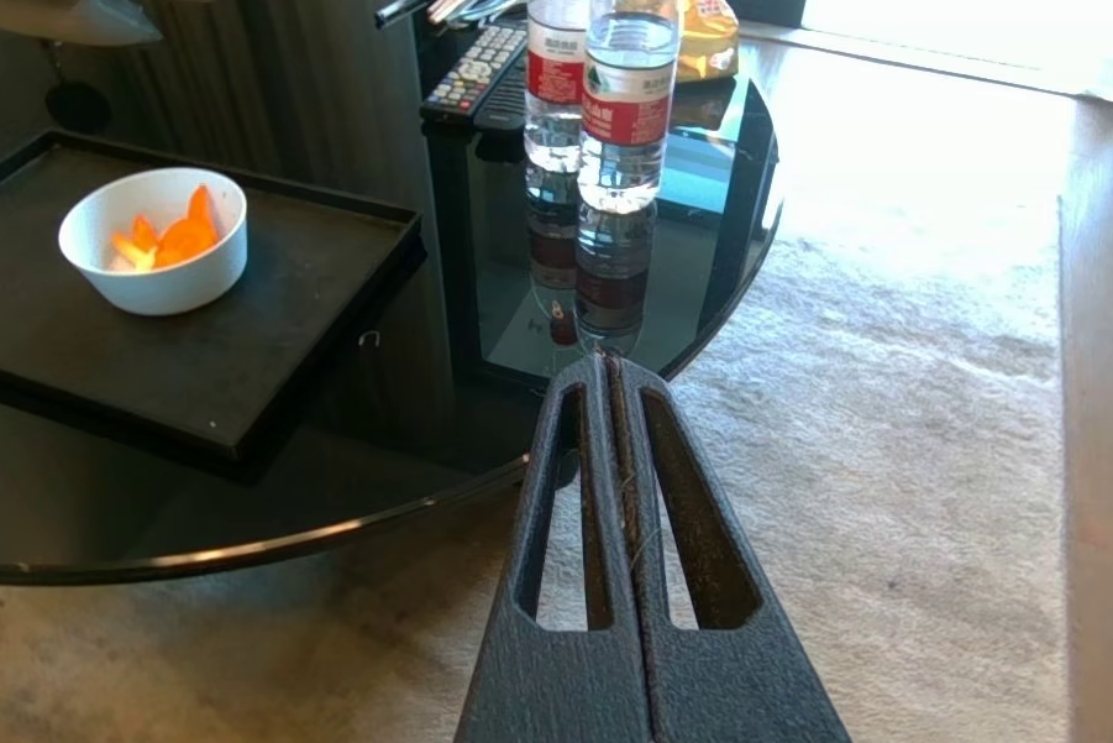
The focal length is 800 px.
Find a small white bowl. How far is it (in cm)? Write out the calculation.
Location: (161, 292)
Edge pixels: (58, 241), (246, 241)
Apparent size = 246 − 58 = 188 px
Actual size ≈ 12.5 cm
Depth = focal length × actual size ÷ apparent size = 800 × 12.5 ÷ 188 = 53.2 cm
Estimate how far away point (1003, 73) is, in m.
1.732
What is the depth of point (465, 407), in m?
0.501
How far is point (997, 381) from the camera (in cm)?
113.3
